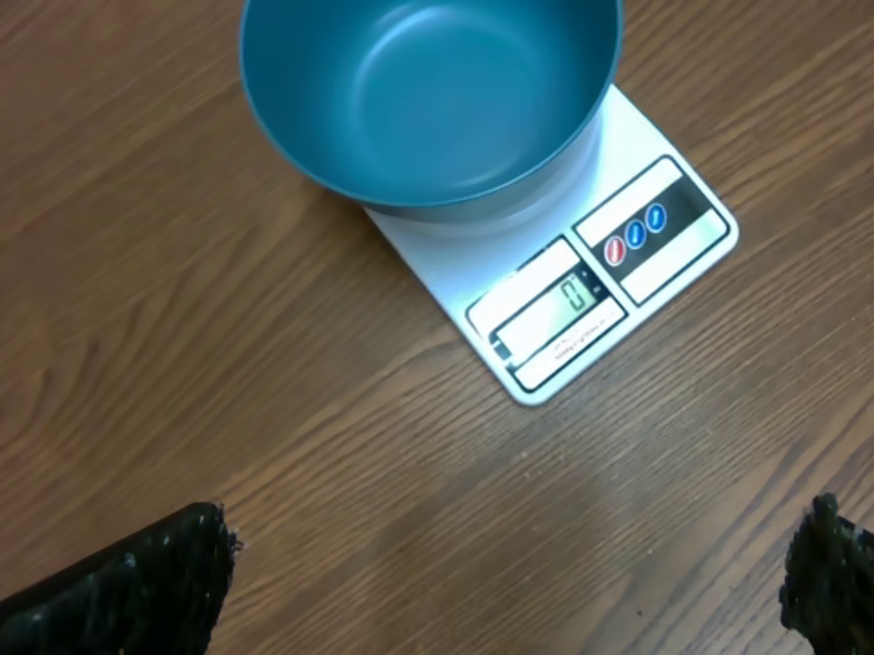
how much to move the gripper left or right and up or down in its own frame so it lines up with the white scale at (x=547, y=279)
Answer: Right: 15mm, down: 41mm.
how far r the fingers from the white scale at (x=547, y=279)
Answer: ~224mm.
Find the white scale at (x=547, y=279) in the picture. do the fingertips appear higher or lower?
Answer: Lower.
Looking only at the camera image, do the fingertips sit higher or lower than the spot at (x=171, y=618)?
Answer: Higher.
